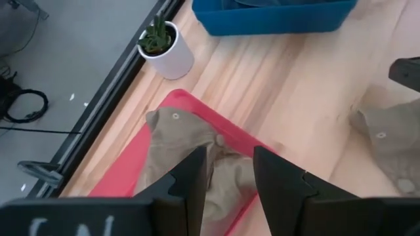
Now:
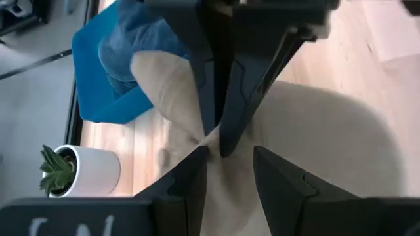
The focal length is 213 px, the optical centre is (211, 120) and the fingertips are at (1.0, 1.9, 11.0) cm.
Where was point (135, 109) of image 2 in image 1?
[229, 28]
